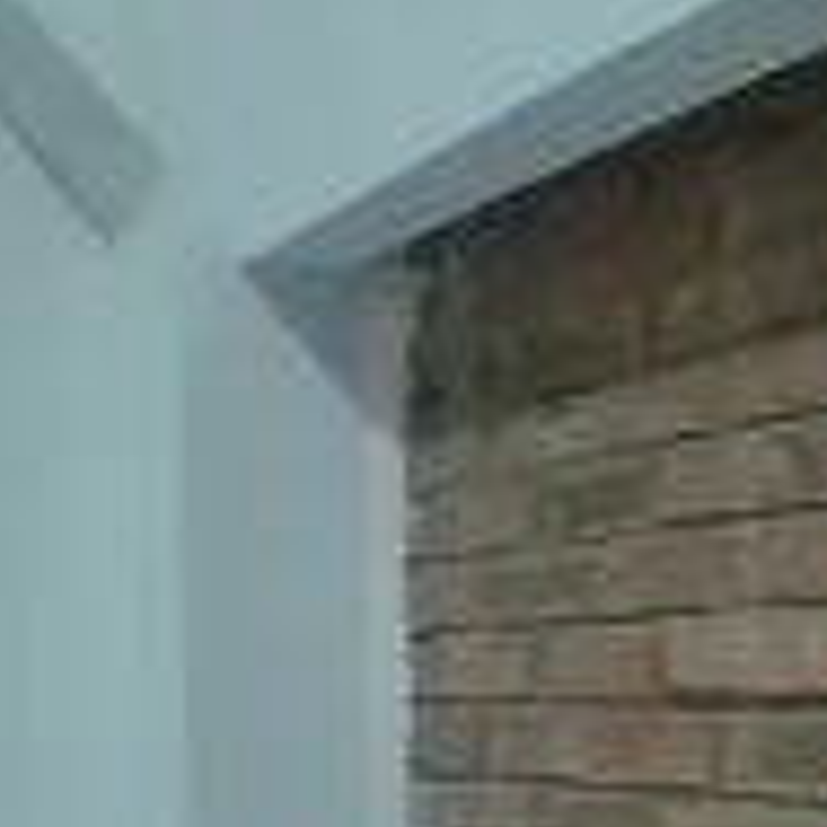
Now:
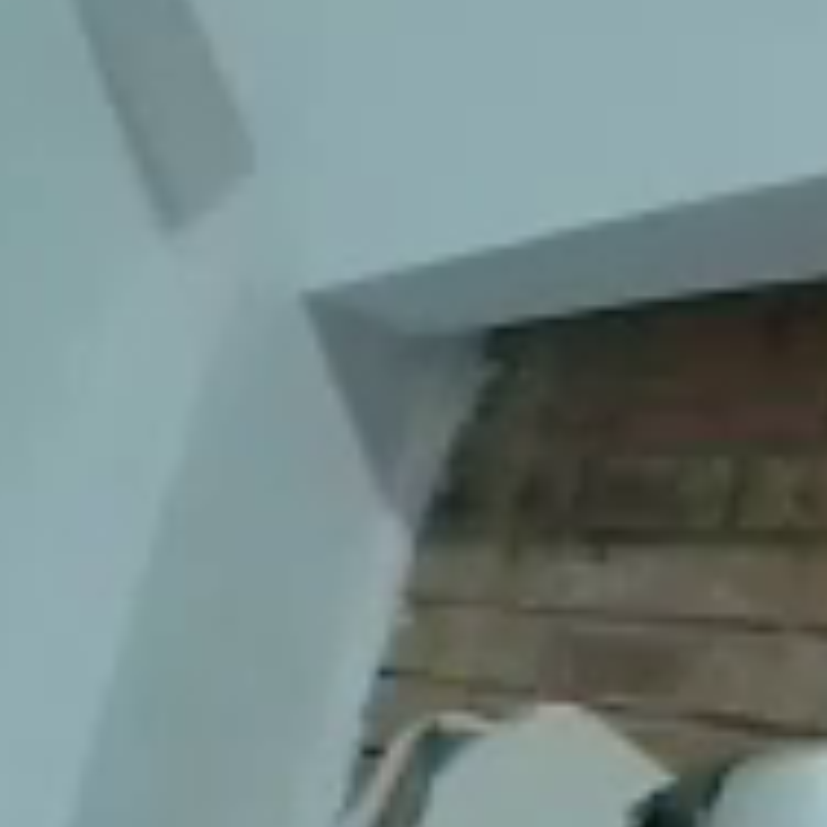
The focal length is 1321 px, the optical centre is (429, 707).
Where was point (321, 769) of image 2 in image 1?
[383, 665]
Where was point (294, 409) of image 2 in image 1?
[263, 364]
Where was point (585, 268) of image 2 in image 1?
[462, 175]
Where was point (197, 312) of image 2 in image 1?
[155, 308]
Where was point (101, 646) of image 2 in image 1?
[164, 617]
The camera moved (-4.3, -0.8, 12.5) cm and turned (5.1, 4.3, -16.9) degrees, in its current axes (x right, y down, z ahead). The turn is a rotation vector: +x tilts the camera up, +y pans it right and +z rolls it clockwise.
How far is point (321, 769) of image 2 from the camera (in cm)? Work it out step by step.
In image 1: (383, 665)
Lens distortion: small
Corrected for the turn = (383, 665) rotated by (-5.1, -4.3, 16.9) degrees = (282, 755)
Disparity in x = 282 - 321 = -39 px
Pixels from centre = 282 - 429 = -147 px
Depth = (focal length * move right - pixels from centre * move ahead) / disparity = (1321 * (-4.3) - (-147) * 12.5) / (-39) = (-5680.3 - (-1837.5)) / (-39) = -3842.8 / (-39) = 98.5 cm
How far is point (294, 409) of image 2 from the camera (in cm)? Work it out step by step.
In image 1: (263, 364)
Lens distortion: small
Corrected for the turn = (263, 364) rotated by (-5.1, -4.3, 16.9) degrees = (256, 436)
Disparity in x = 256 - 294 = -38 px
Pixels from centre = 256 - 429 = -173 px
Depth = (focal length * move right - pixels from centre * move ahead) / disparity = (1321 * (-4.3) - (-173) * 12.5) / (-38) = (-5680.3 - (-2162.5)) / (-38) = -3517.8 / (-38) = 92.6 cm
